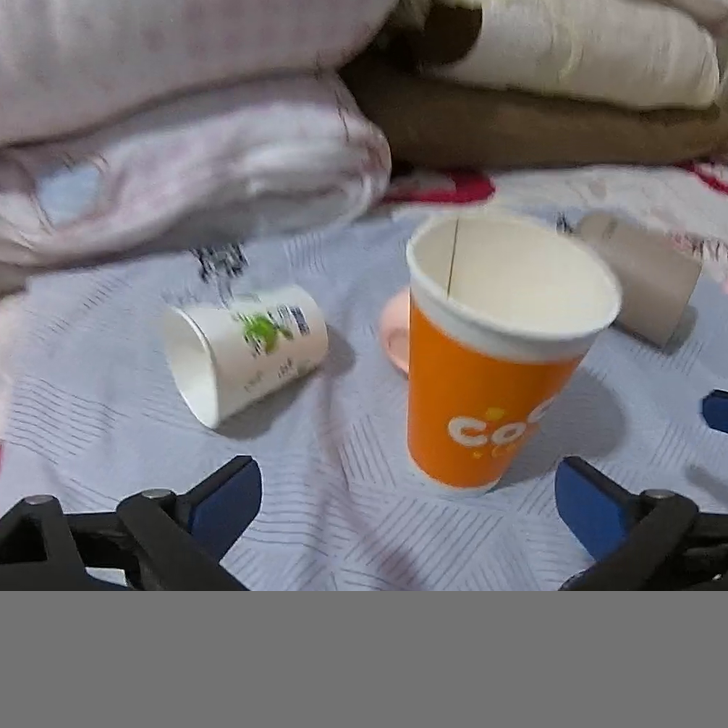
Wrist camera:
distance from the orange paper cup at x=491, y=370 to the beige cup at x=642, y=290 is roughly 23.1 cm
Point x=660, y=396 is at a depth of 35.1 cm.
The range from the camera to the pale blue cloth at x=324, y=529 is 25.8 cm.
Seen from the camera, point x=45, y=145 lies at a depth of 37.5 cm.
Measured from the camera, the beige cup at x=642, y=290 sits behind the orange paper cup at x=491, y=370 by 16.4 cm.
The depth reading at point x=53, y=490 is 25.7 cm.
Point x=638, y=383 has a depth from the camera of 36.0 cm.
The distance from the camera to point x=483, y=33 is 51.2 cm.
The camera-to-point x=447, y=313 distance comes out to 19.6 cm.
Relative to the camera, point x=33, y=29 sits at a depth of 28.2 cm.
